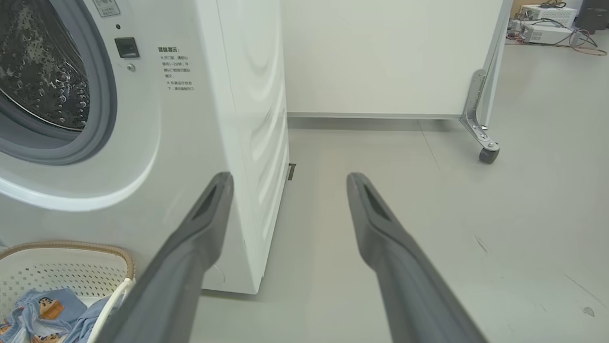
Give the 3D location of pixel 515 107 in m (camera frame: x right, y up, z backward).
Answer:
(0.799, 0.243, -1.153)

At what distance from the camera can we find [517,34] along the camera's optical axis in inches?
80.56

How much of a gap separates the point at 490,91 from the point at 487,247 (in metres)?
0.539

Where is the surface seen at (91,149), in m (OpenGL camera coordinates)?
(-0.291, 0.029, -0.370)

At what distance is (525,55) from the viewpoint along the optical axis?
170.7cm

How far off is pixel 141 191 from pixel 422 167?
739 millimetres

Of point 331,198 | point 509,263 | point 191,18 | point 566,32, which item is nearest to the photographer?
point 191,18

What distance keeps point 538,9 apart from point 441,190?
2400mm

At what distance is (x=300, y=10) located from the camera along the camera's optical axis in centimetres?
81.1

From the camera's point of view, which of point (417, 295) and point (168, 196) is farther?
point (168, 196)

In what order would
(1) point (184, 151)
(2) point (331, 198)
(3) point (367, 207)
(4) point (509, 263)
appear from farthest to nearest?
(2) point (331, 198), (4) point (509, 263), (1) point (184, 151), (3) point (367, 207)

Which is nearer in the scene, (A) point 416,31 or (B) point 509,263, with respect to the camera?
(B) point 509,263

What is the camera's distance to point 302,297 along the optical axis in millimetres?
555

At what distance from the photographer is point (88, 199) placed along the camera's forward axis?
16.71 inches

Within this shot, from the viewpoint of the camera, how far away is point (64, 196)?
1.404 feet

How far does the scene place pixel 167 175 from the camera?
0.363 m

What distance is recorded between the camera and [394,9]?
80.4 cm

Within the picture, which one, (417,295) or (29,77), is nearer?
(417,295)

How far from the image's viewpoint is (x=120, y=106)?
1.073ft

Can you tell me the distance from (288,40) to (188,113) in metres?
0.656

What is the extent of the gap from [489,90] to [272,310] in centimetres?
90.6

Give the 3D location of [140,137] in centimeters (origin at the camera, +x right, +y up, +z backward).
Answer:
(-20.8, 4.2, -34.9)

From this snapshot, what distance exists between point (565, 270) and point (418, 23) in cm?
67.4
